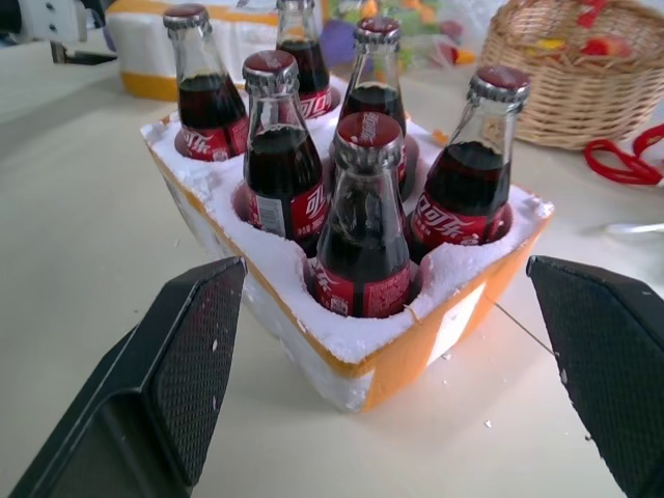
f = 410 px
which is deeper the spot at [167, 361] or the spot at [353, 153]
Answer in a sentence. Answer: Measured from the camera, the farther of the spot at [167, 361] and the spot at [353, 153] is the spot at [353, 153].
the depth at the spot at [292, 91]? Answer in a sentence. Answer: The z-distance from the camera to the spot at [292, 91] is 0.210 m.
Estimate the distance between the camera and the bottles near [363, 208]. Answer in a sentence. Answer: Looking through the camera, the bottles near [363, 208] are about 0.179 m away.
